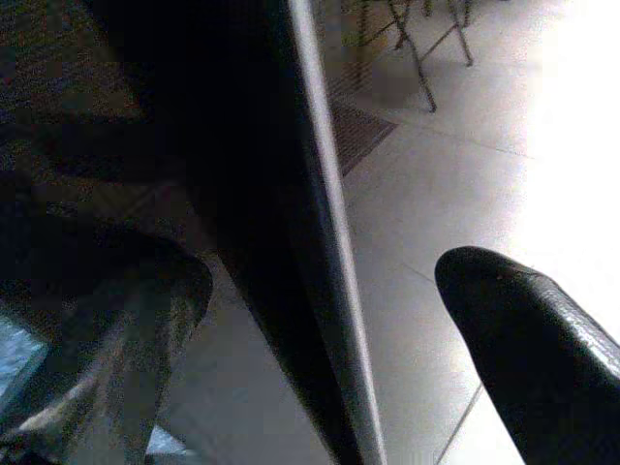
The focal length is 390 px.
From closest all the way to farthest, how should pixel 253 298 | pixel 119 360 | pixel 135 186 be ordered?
pixel 119 360 → pixel 135 186 → pixel 253 298

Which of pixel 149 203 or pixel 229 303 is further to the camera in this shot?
pixel 229 303

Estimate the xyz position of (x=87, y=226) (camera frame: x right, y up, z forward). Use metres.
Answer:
(-0.051, 0.001, 0.088)

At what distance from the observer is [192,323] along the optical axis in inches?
3.38

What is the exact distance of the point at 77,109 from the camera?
0.236ft

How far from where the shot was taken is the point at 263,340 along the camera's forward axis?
0.13 meters

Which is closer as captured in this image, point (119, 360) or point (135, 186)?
point (119, 360)

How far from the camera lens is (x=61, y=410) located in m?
0.05

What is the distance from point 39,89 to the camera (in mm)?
68

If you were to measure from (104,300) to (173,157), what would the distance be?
3.2cm

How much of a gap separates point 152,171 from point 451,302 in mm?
77

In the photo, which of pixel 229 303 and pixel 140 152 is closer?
pixel 140 152

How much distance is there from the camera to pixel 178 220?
3.68 inches

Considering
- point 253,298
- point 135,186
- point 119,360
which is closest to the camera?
point 119,360

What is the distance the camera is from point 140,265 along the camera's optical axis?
0.255 ft

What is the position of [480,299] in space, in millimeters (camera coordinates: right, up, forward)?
(37, -16, 85)

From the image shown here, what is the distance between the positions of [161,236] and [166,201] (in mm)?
10

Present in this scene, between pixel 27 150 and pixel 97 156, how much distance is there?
0.039 feet

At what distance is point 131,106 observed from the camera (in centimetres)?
7.4

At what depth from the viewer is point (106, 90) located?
0.234ft

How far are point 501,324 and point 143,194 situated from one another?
0.264ft

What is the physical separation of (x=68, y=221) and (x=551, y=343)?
99 mm

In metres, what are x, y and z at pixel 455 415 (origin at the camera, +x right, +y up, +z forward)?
(0.285, -0.369, 0.768)
